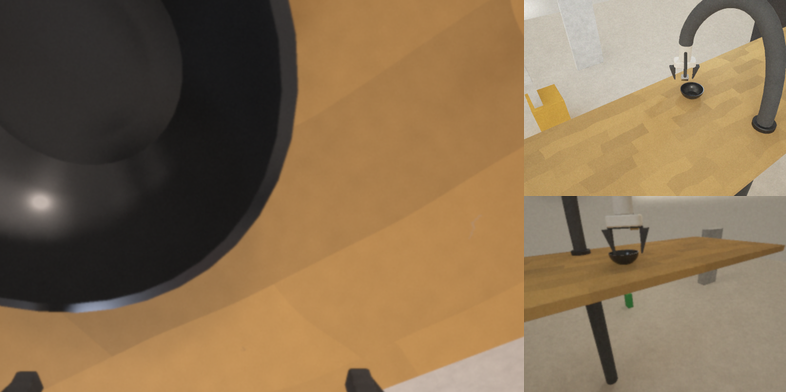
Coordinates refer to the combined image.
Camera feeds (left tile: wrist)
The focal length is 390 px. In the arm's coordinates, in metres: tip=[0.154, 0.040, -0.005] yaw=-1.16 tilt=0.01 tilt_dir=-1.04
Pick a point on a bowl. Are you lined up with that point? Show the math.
Bowl: at (84, 120)
Going straight down, the gripper lands at: (203, 262)
Offset right in the picture ≈ -0.031 m
Offset up in the picture ≈ 0.055 m
Picture right, in the arm's axes = (cos(yaw), sin(yaw)) = (cos(-1.16), sin(-1.16)) = (0.399, -0.917)
Picture up, in the arm's axes = (-sin(yaw), cos(yaw)) = (0.917, 0.399)
Move = offset right × picture right + offset up × picture up = -0.031 × (0.399, -0.917) + 0.055 × (0.917, 0.399) = (0.038, 0.050) m
Goal = tip + move = (0.154, 0.040) + (0.038, 0.050) = (0.192, 0.090) m
Length of the move = √(0.038² + 0.050²) = 0.063 m
Lined up (within 0.02 m)? 0.063 ≥ 0.02, so no
